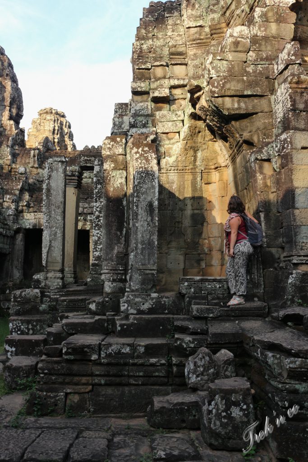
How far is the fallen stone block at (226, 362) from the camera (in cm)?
421.9
